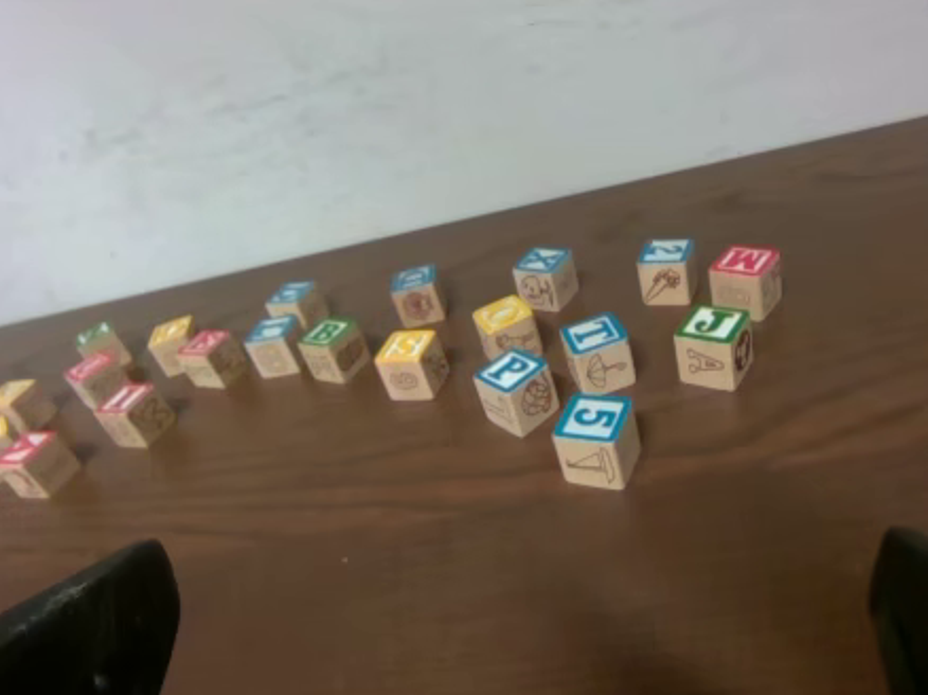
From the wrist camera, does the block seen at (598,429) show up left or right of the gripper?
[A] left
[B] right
[B] right
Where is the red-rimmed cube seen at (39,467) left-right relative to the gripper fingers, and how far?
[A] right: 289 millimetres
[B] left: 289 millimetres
[B] left: 289 millimetres
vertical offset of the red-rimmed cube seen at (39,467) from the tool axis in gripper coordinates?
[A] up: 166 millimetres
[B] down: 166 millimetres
[B] down: 166 millimetres
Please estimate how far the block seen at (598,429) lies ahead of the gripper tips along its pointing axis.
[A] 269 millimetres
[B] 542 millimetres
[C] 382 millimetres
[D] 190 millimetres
[D] 190 millimetres
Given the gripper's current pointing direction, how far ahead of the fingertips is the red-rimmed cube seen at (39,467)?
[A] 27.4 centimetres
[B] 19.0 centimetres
[A] 27.4 centimetres
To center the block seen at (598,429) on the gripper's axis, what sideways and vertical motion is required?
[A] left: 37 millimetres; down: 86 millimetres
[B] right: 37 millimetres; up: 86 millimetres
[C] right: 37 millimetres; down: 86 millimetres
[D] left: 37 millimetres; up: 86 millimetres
[C] right: 37 millimetres; down: 86 millimetres
